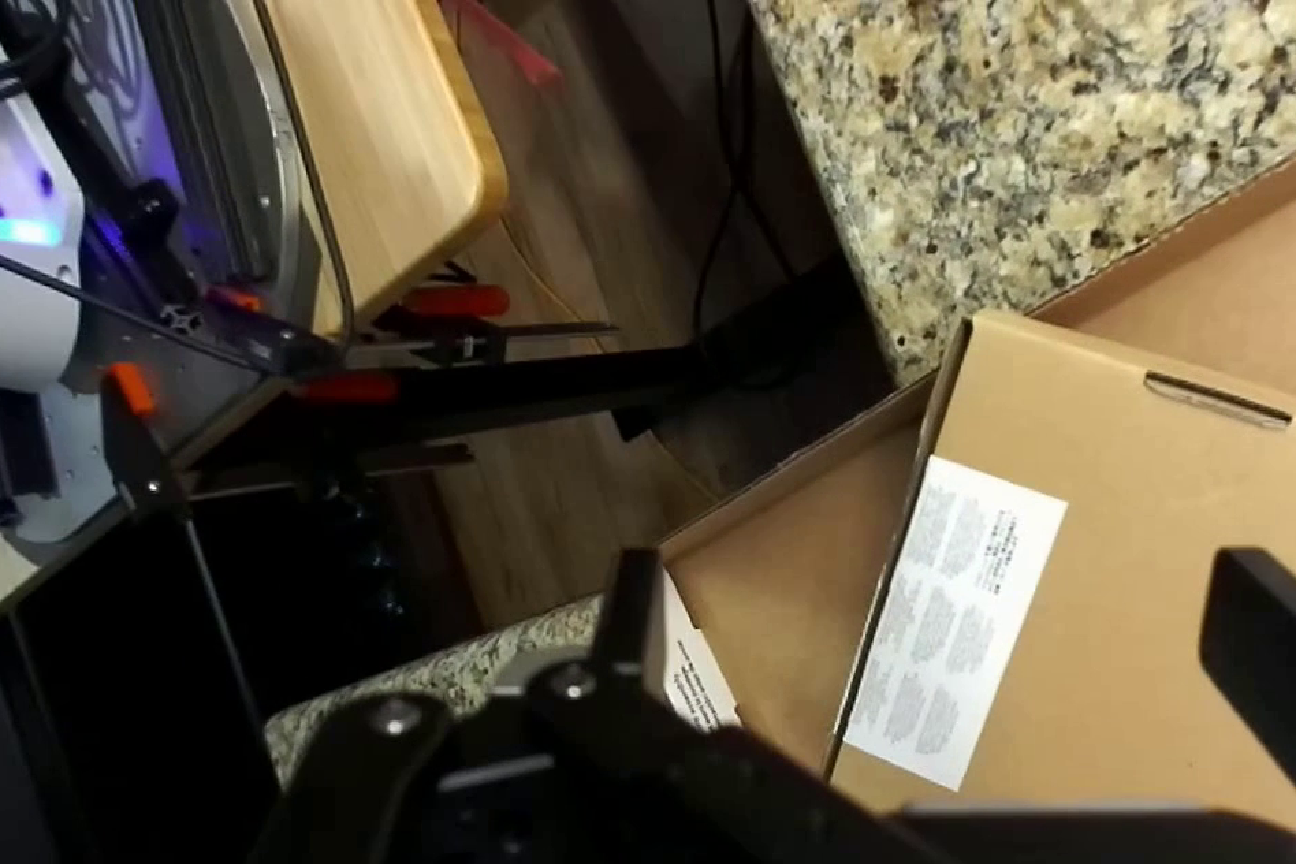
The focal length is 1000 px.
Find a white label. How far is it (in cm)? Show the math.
Location: (984, 524)
Edge pixels: (885, 601), (1013, 647)
Apparent span = √((1013 - 885)² + (647 - 601)²) = 136 px
Real span ≈ 5.0 cm
Distance = focal length × real span / apparent span = 1000 × 5.0 / 136 = 36.8 cm
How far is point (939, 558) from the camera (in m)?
0.369
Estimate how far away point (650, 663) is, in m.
0.127
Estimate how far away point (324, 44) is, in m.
0.485
